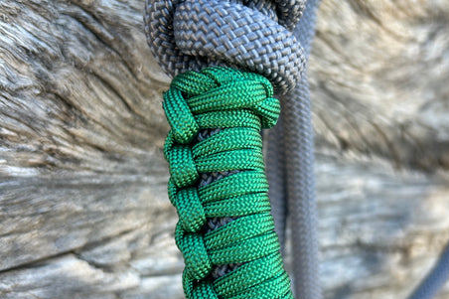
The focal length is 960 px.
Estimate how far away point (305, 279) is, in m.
0.196
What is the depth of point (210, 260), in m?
0.146
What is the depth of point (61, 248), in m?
0.182
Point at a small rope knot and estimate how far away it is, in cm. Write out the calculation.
Location: (227, 12)
Edge pixels: (148, 0), (297, 20)
Span in pixels = √((297 − 148)² + (20 − 0)²) = 150 px
Real span ≈ 2.4 cm
Depth = focal length × real span ÷ span in pixels = 960 × 2.4 ÷ 150 = 15.4 cm
